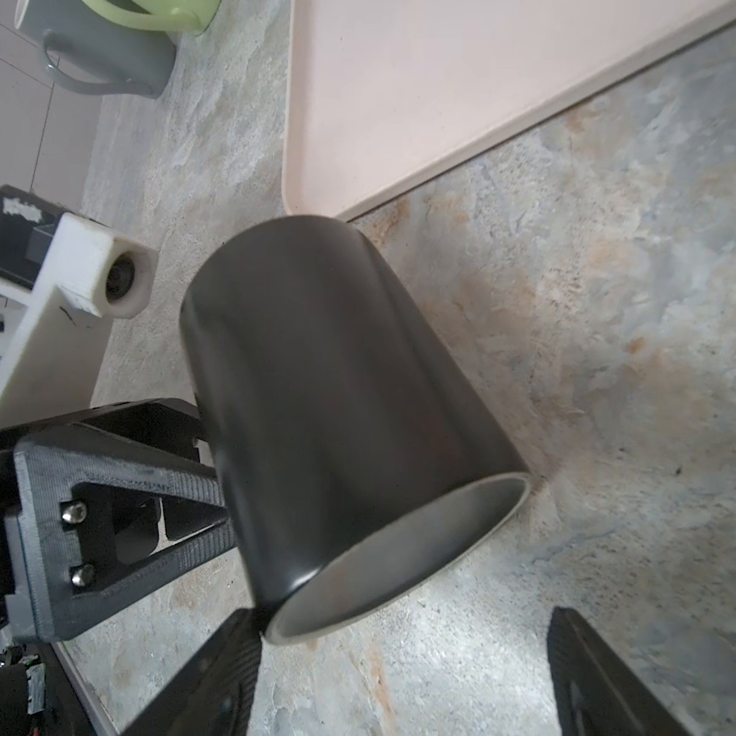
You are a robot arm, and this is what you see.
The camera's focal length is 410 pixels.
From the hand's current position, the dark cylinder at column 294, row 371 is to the left.
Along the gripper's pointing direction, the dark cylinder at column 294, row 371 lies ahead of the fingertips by 0.035 meters.
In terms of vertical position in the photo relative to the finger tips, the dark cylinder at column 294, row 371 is further up.
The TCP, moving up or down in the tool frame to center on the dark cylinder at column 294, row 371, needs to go 0.044 meters up.
